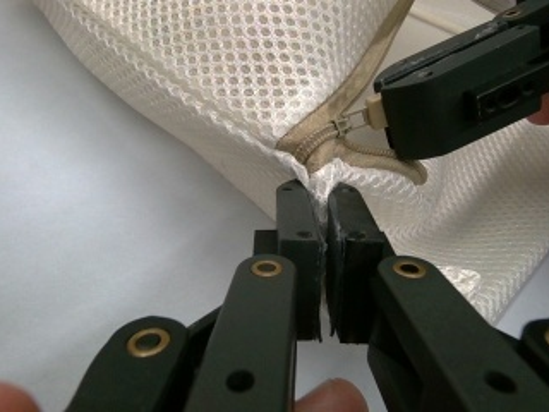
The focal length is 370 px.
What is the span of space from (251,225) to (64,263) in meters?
0.066

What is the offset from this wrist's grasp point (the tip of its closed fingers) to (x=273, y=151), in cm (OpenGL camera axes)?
(-1.1, 2.2, 1.2)

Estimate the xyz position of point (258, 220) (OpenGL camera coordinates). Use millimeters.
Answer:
(-6, -6, -147)

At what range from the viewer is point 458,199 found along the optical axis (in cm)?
16.3

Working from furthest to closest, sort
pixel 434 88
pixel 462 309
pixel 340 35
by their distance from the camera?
1. pixel 340 35
2. pixel 434 88
3. pixel 462 309

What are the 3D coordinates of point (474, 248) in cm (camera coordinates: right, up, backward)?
(7.8, -1.6, -14.4)

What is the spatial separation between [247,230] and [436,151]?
0.074 metres

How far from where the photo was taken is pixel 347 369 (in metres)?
0.118

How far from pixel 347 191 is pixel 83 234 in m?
0.096

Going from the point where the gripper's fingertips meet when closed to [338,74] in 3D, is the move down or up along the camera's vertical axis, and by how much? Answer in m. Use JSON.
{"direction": "up", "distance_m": 0.052}

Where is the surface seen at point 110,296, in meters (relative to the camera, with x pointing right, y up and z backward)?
(-0.053, -0.029, -0.121)

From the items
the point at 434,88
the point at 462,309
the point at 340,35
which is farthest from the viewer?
the point at 340,35

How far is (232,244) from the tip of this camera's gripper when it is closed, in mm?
38

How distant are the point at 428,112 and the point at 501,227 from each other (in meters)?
0.089

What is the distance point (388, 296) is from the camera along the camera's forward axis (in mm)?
66

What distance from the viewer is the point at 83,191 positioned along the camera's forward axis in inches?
5.72

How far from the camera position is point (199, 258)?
13.4cm

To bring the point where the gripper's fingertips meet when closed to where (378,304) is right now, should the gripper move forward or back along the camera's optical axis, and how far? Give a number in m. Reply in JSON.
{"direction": "back", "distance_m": 0.040}

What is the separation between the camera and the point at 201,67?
5.03 inches

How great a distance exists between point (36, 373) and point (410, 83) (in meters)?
0.129

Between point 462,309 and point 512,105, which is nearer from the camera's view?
point 462,309

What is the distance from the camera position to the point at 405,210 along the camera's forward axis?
124 mm

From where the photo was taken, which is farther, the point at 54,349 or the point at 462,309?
the point at 54,349

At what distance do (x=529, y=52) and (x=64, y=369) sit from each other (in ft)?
0.489

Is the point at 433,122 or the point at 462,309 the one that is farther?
the point at 433,122

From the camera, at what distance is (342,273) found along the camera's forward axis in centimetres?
7.9

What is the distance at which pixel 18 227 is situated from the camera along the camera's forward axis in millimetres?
132
